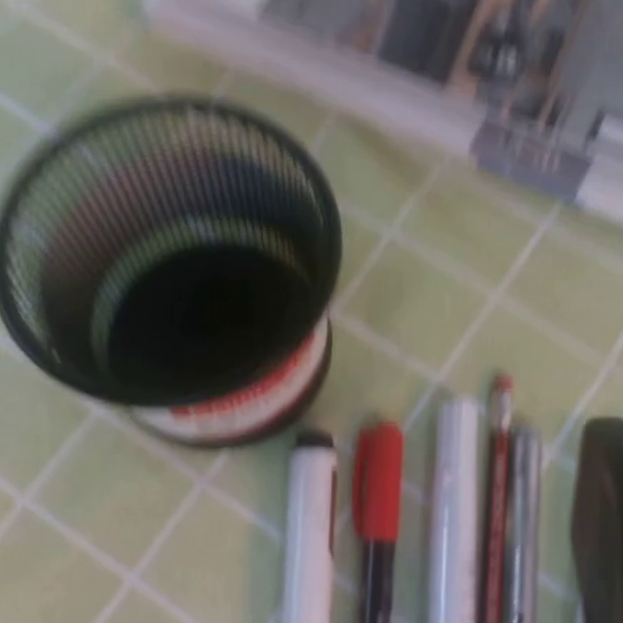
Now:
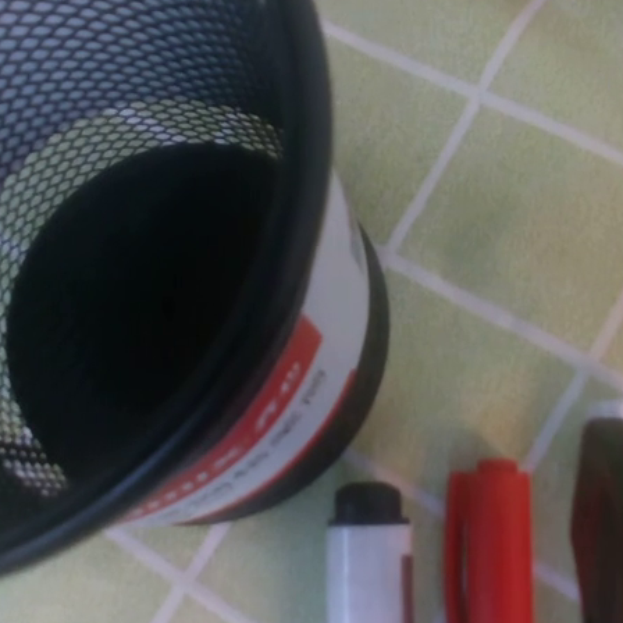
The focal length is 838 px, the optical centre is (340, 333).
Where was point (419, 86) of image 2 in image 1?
[358, 224]
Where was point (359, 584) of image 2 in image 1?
[308, 479]
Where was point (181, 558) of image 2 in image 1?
[201, 468]
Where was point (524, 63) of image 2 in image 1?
[416, 218]
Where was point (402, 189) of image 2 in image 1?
[345, 278]
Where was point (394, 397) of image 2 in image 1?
[332, 390]
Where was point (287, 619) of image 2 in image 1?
[263, 505]
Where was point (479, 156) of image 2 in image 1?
[388, 265]
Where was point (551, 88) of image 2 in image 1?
[429, 233]
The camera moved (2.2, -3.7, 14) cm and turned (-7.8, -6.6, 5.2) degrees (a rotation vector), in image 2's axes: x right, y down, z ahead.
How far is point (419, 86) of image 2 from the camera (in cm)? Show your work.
Match in image 1: (358, 224)
Lens distortion: small
Without the rotation = (358, 224) rotated by (7.8, 6.6, -5.2) degrees = (441, 98)
Parallax in x = 441 - 419 = 22 px
Pixels from centre = 441 - 340 = 101 px
Depth = (focal length · move right - pixels from centre · move ahead) / parallax = (838 · 2.2 - 101 · 14) / 22 = (1843.6 - 1414) / 22 = 429.6 / 22 = 19.5 cm
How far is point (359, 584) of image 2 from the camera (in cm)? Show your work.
Match in image 1: (308, 479)
Lens distortion: small
Without the rotation = (308, 479) rotated by (7.8, 6.6, -5.2) degrees = (413, 362)
Parallax in y = 362 - 584 = -222 px
Pixels from centre = 362 - 333 = 29 px
Depth = (focal length · move down - pixels from centre · move ahead) / parallax = (838 · (-3.7) - 29 · 14) / (-222) = (-3100.6 - 406) / (-222) = -3506.6 / (-222) = 15.8 cm
